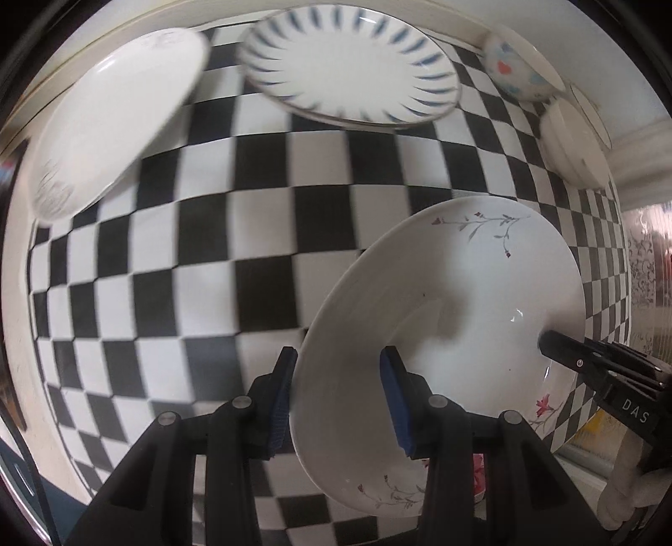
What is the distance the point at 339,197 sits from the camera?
0.619ft

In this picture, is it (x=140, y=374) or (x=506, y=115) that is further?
(x=506, y=115)

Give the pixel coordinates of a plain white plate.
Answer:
(114,122)

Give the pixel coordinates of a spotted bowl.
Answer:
(517, 67)

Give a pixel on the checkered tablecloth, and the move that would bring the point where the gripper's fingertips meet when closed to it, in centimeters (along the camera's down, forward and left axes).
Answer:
(202, 261), offset (-5.3, 4.1, 10.0)

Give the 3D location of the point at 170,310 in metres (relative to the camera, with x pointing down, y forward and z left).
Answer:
(0.018, 0.166, 0.127)

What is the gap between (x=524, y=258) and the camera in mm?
134

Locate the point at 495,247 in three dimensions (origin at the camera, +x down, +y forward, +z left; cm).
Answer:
(-2.3, 13.2, -9.4)

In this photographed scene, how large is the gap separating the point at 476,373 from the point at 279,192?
20.1 cm

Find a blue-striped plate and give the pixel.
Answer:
(349,63)

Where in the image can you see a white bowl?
(576,143)

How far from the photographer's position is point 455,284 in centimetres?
14.5

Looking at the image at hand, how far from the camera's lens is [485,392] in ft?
0.531

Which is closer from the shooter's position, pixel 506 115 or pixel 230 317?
pixel 230 317

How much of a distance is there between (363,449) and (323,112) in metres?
0.251

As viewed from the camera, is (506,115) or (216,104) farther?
(506,115)

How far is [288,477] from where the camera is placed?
0.571 feet

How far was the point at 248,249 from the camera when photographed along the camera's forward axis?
177 millimetres

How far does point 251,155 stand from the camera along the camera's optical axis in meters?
0.179

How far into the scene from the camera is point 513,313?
15.5 cm

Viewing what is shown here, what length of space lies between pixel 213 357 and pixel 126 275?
0.338ft

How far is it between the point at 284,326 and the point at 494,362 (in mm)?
160
